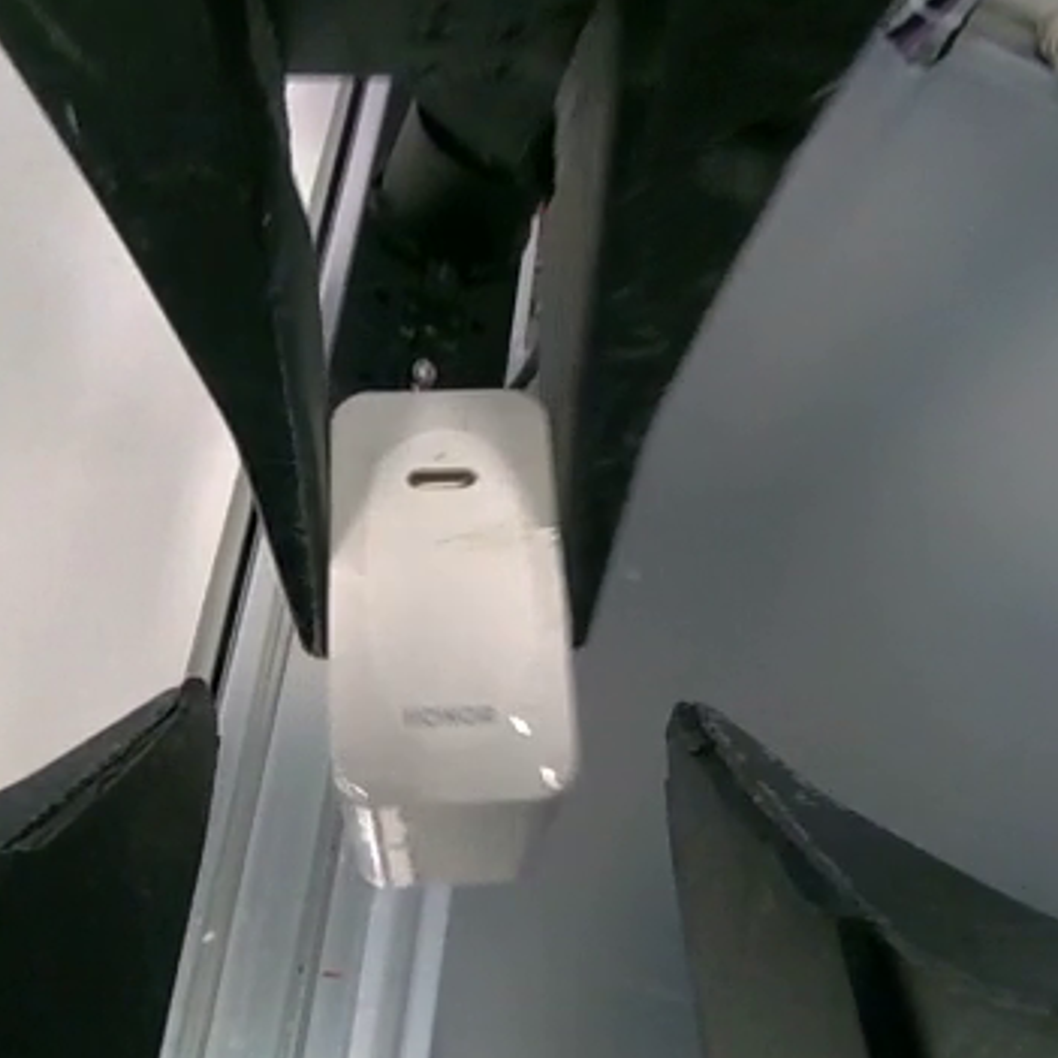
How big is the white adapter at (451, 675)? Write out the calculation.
True span ≈ 6.4 cm
Endpoints: (441, 394), (459, 882)
Span in the image = √((459 − 441)² + (882 − 394)²) = 488 px
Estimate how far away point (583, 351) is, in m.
0.127
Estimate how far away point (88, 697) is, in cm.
38.3
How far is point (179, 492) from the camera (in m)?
0.422
